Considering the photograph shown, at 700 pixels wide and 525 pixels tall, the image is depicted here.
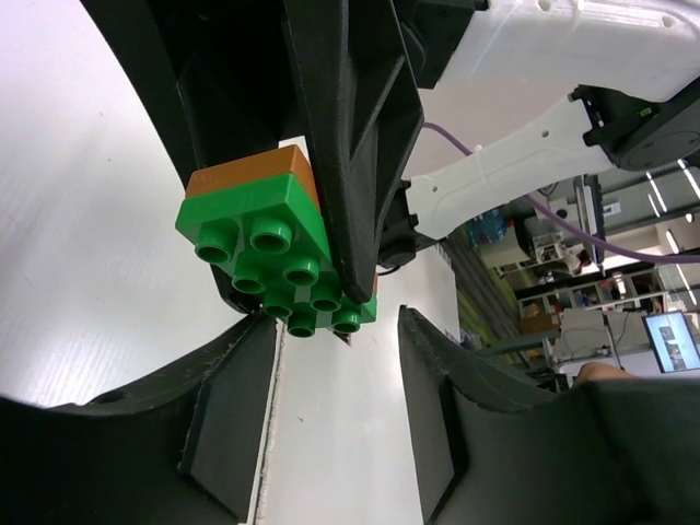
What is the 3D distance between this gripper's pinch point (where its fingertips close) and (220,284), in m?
0.042

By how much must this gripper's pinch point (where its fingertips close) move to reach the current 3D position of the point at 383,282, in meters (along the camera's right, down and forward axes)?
(0.056, 0.015, 0.585)

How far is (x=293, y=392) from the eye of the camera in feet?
1.511

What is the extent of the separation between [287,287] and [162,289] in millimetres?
277

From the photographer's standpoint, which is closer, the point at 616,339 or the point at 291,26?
the point at 291,26

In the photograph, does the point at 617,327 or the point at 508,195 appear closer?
the point at 508,195

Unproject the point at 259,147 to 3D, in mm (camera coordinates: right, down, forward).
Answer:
(-34, -42, 156)

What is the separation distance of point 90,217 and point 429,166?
2.114ft

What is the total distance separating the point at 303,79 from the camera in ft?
0.349

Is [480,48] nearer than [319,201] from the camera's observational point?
No

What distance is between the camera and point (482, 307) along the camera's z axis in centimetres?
452.4

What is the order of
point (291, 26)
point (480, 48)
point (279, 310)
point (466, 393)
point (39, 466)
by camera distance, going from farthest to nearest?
point (480, 48) → point (279, 310) → point (291, 26) → point (466, 393) → point (39, 466)

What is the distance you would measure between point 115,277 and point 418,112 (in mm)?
277

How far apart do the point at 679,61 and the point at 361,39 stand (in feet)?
0.876

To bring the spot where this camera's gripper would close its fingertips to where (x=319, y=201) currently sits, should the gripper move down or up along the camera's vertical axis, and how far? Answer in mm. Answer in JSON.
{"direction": "up", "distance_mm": 34}

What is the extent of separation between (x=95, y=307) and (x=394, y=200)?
313 mm

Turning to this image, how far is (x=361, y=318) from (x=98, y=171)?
0.991 feet

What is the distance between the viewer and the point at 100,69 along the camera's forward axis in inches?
14.40

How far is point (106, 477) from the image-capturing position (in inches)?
2.10

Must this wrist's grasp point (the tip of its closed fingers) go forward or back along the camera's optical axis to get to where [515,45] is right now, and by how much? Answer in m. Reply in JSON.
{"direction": "forward", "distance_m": 0.107}

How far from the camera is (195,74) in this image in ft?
0.407

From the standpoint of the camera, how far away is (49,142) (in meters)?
0.311

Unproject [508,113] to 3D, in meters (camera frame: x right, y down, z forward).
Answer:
(0.259, -0.252, 0.717)

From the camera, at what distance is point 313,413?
47.7 centimetres

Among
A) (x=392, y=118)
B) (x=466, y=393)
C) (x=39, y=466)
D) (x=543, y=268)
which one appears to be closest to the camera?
(x=39, y=466)

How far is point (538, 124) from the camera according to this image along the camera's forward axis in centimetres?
39.7

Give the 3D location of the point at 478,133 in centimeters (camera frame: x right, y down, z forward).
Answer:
(21.9, -22.8, 75.4)
